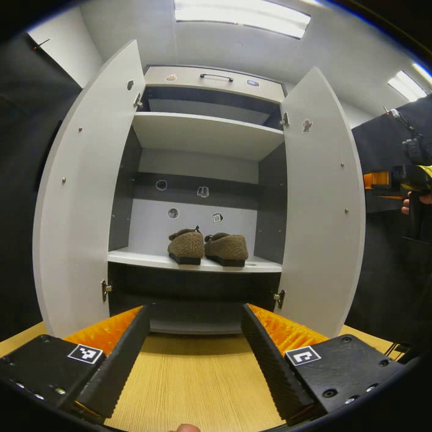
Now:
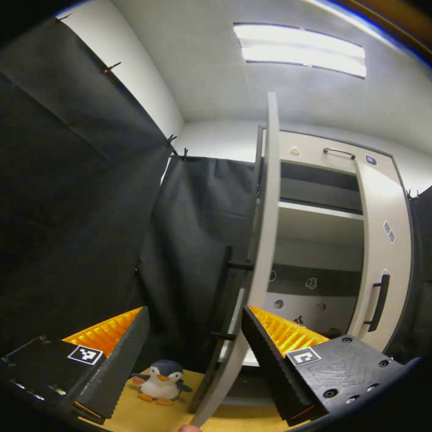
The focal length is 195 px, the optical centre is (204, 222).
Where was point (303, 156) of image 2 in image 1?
[179, 78]
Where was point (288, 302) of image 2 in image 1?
[181, 211]
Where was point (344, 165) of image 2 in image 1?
[221, 83]
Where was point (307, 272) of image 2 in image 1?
[197, 181]
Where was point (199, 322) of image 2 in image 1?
hidden
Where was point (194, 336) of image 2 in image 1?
hidden
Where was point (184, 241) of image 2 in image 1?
hidden
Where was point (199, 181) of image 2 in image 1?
hidden
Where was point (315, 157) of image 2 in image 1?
[191, 78]
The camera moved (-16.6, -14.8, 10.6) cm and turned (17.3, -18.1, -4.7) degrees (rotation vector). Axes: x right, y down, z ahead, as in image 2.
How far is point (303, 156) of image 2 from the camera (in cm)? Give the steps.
In image 1: (179, 78)
Lens distortion: too large to triangulate
Estimated depth ≈ 50.0 cm
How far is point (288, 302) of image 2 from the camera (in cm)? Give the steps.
In image 1: (181, 211)
Lens distortion: too large to triangulate
Estimated depth ≈ 58.4 cm
